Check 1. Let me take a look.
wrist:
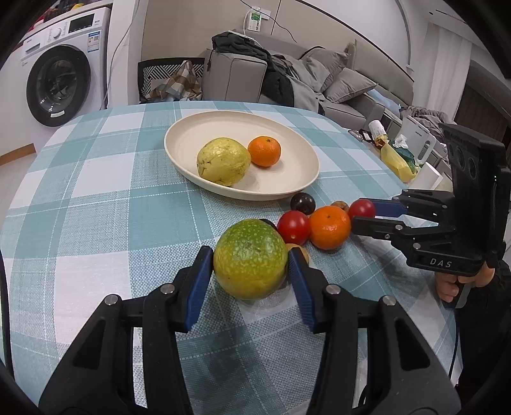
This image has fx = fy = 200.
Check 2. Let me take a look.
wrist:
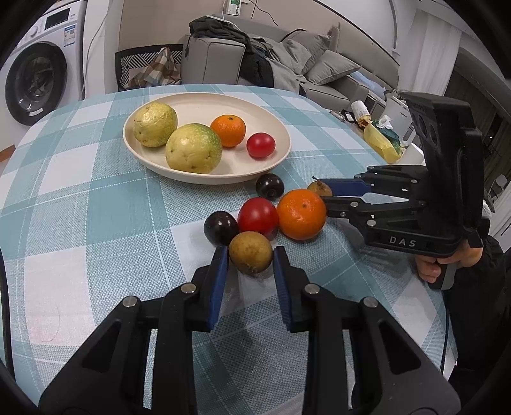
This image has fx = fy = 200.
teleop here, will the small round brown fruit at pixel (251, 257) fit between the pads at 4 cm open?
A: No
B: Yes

B

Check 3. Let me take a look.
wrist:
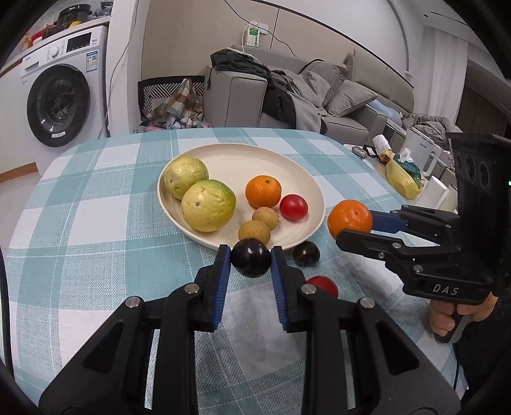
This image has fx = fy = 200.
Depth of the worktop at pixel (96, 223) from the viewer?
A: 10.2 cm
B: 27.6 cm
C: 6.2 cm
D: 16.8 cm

D

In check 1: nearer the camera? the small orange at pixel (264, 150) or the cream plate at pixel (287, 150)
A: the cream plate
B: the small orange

B

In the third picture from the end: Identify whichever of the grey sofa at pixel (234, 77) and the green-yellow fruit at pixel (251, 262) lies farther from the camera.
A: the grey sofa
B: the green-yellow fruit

A

